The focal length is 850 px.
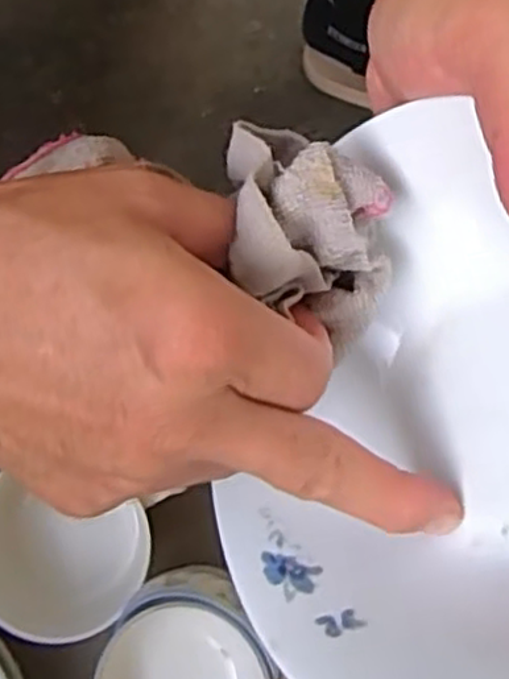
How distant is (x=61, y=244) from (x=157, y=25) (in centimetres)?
66.6

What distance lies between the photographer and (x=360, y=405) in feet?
1.04

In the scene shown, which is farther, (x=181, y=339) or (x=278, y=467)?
(x=278, y=467)

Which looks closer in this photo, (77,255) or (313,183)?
(77,255)

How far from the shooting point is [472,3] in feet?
0.71

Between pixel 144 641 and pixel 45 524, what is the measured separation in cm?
14.9

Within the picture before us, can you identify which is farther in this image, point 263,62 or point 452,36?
point 263,62

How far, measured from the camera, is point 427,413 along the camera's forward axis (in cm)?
30.2

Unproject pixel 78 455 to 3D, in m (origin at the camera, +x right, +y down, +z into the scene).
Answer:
(-0.049, 0.032, 0.239)

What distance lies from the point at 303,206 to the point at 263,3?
63.5 centimetres

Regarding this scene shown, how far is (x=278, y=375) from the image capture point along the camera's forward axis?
244mm

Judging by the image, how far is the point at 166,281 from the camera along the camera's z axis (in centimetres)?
22.1

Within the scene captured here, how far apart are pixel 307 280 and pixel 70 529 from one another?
46.6 centimetres

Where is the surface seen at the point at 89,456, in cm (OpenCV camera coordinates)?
(-4.6, 3.2, 23.8)

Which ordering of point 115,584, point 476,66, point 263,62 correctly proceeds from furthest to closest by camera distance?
point 263,62 → point 115,584 → point 476,66

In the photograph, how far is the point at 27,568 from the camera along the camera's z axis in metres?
0.68

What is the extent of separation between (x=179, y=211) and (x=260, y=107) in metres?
0.60

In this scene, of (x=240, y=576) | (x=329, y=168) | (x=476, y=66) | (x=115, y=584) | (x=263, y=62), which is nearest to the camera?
(x=476, y=66)

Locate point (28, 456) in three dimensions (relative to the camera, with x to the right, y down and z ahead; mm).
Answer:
(-65, 33, 243)

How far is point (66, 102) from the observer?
0.79 meters

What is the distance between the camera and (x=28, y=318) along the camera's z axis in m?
0.22

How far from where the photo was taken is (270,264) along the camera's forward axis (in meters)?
0.26

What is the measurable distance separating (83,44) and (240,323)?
67.3cm
